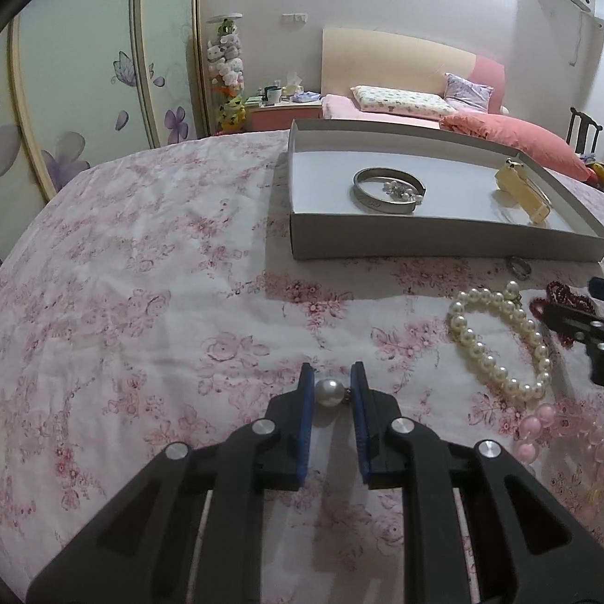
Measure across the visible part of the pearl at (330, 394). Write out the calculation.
True size ≈ 1.2 cm
Edges: (330, 378), (330, 407)
Size in pixels = 407 - 378 = 29 px
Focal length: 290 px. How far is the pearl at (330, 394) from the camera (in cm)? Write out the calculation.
Distance = focal length × true size / size in pixels = 290 × 1.2 / 29 = 12.0 cm
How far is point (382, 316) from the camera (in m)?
0.153
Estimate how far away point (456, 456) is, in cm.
6.9
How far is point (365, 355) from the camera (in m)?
0.138
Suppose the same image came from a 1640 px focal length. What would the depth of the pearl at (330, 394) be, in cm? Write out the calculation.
Distance = focal length × true size / size in pixels = 1640 × 1.2 / 29 = 67.9 cm
